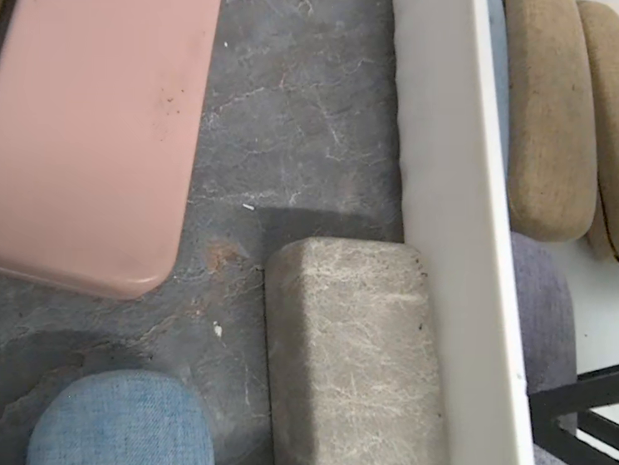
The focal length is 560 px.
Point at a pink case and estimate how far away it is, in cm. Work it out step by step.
Position in the image: (77, 180)
Edge pixels: (5, 38), (205, 88)
Apparent span = sqrt((205 - 5)^2 + (88 - 38)^2) = 206 px
Actual span: about 6.8 cm
Depth = focal length * actual span / apparent span = 560 * 6.8 / 206 = 18.5 cm
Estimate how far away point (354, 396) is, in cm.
21.0
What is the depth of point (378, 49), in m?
0.303
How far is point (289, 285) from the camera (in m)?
0.217
